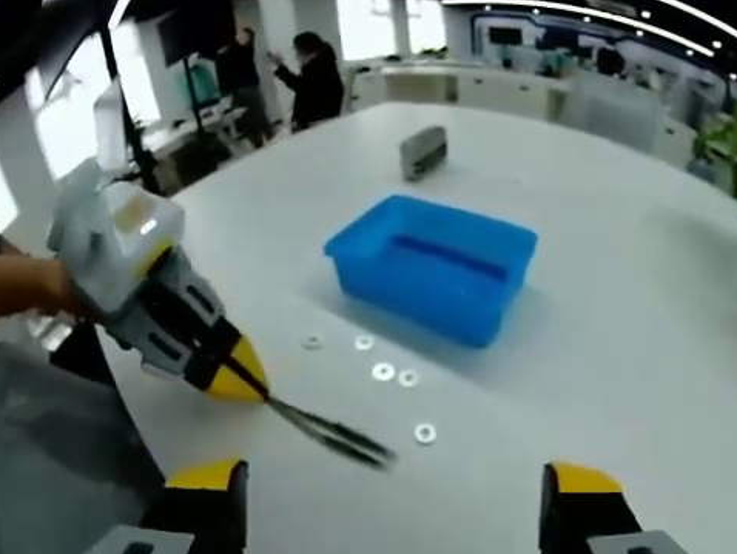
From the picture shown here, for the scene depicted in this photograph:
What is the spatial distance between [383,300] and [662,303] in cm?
31.8

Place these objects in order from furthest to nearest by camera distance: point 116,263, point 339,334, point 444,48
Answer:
point 444,48, point 339,334, point 116,263

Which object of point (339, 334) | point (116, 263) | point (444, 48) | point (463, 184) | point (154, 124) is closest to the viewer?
point (116, 263)

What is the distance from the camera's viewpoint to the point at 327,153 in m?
0.685

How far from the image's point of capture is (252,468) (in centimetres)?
19.6

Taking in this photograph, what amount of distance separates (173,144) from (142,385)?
190.7 cm

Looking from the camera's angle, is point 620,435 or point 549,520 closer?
point 549,520

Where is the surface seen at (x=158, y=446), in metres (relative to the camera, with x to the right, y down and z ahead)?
(-0.184, 0.138, 0.209)

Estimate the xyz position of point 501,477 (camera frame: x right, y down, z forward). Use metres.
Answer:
(0.086, 0.130, 0.170)

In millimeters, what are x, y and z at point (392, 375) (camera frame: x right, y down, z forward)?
(18, 77, 246)

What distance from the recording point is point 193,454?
0.204 metres

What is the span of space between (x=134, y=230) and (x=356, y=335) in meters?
0.197

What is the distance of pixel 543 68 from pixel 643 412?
527.8 centimetres

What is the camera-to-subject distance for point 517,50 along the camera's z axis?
11.979 ft

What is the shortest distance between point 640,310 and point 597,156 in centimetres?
55.0

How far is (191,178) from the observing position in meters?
2.184

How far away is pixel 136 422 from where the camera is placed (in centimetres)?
22.8

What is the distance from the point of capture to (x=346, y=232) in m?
0.320

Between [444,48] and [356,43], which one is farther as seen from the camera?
[444,48]

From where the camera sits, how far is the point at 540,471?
16.7 centimetres

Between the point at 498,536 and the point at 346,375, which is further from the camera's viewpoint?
the point at 346,375

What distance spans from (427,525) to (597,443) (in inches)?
5.35

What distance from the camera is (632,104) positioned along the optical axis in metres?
0.962
